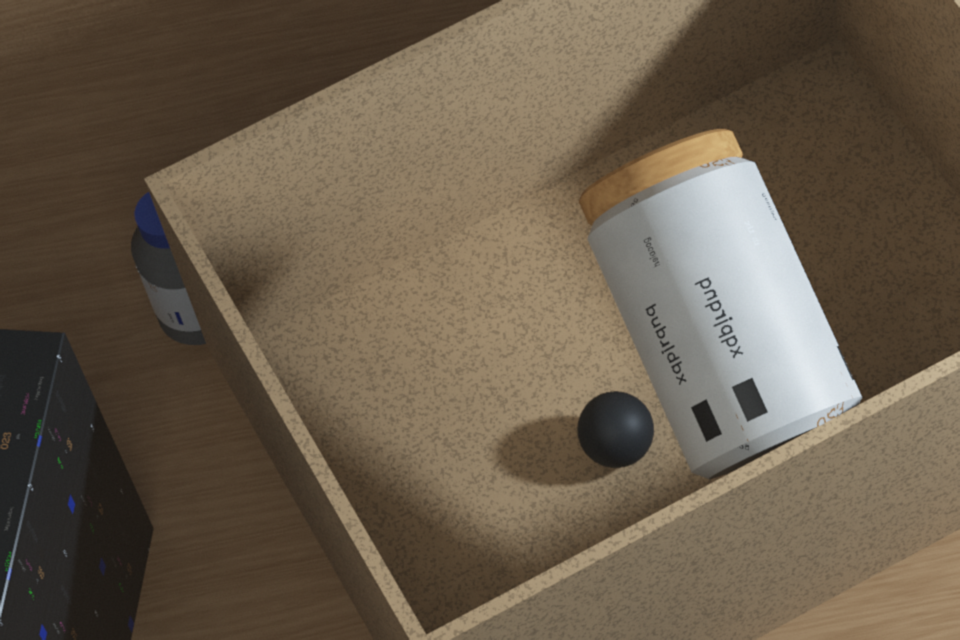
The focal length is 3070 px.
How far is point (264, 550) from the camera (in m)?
1.601
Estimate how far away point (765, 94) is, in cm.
170.7
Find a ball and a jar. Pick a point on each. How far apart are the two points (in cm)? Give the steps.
Ball: pixel (615, 429), depth ≈ 156.8 cm
Jar: pixel (716, 302), depth ≈ 140.8 cm
Gap across the image ≈ 7.5 cm
Depth gap = 156.8 - 140.8 = 16.0 cm
Straight-line distance = sqrt(gap across the image^2 + depth gap^2) = sqrt(7.5^2 + 16.0^2) = 17.7 cm
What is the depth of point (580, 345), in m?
1.639
